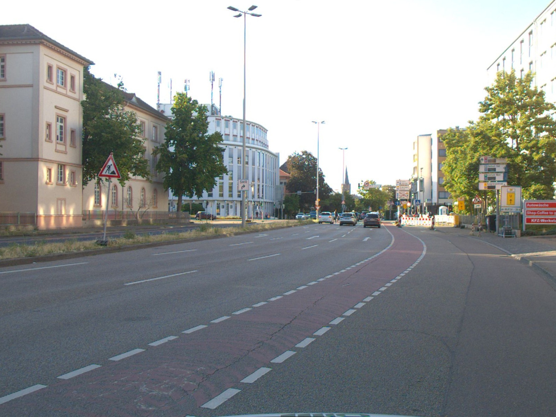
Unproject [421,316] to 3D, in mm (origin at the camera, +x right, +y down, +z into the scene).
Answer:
(2123, 1528, 8244)

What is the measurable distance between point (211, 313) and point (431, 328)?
311 cm

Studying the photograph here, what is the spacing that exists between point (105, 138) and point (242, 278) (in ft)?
112

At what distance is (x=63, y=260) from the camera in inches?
604

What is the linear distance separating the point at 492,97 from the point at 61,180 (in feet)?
106

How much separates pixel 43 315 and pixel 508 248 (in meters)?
21.7

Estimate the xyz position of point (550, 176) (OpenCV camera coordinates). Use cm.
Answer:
(1784, -198, 3619)

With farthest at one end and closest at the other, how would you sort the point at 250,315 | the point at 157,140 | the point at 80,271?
1. the point at 157,140
2. the point at 80,271
3. the point at 250,315

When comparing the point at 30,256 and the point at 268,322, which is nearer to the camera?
the point at 268,322

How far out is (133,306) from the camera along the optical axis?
8682 millimetres

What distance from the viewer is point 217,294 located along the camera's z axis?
1005 centimetres

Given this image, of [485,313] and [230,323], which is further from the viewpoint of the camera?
[485,313]

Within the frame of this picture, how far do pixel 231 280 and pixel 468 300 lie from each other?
4.86 metres

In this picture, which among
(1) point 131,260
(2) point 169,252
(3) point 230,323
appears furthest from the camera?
(2) point 169,252

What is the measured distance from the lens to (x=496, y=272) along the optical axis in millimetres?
14706

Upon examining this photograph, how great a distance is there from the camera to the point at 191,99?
72.0 meters

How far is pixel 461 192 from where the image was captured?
52.3 metres

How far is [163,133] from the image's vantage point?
72.9 m

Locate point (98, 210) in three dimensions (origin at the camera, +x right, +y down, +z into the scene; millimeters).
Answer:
(-17852, 207, 56524)

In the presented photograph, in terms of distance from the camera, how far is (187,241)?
963 inches

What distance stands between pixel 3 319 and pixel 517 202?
33441 mm

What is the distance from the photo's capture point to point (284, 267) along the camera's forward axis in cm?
1483
